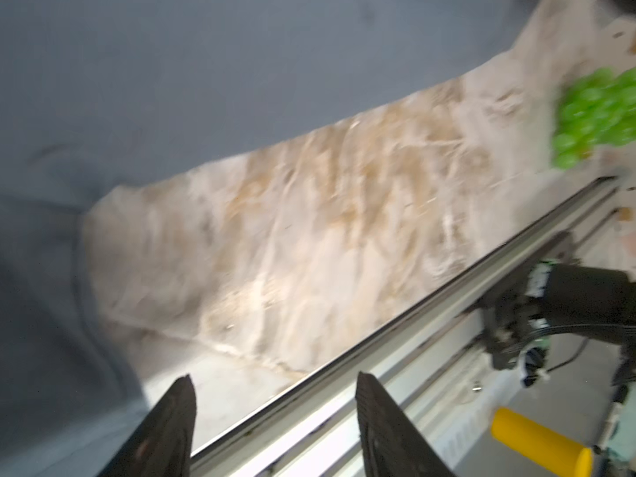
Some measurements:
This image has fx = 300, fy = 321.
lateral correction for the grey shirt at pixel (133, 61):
left
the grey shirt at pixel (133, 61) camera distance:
12.2 centimeters
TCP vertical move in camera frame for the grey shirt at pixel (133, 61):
up
